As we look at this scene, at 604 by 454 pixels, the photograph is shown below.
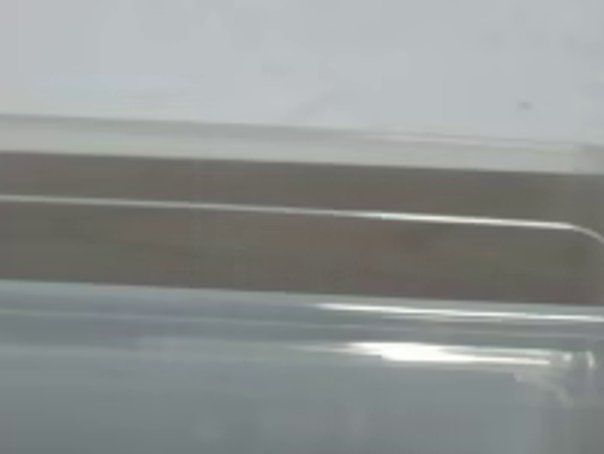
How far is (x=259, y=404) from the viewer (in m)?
0.294

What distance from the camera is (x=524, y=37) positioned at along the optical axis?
575 mm

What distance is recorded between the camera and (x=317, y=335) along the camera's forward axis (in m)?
0.277

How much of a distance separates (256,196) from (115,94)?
0.834ft

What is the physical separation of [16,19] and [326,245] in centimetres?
30.2

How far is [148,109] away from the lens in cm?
63.3

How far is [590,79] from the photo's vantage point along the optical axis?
0.579 m

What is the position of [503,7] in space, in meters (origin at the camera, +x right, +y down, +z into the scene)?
(0.118, -0.127, 0.570)

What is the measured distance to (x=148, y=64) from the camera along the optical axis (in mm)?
621

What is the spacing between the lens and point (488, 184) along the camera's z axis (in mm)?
385

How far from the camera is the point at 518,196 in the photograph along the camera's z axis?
0.384 metres

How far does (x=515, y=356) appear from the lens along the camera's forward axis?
10.77 inches

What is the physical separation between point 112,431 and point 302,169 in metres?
0.136

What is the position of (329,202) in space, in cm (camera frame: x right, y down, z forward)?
(1.3, -0.9, 40.2)

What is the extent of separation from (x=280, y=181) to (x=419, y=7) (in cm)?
22.1

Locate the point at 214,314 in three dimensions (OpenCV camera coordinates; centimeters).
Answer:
(-2.3, 2.5, 27.8)
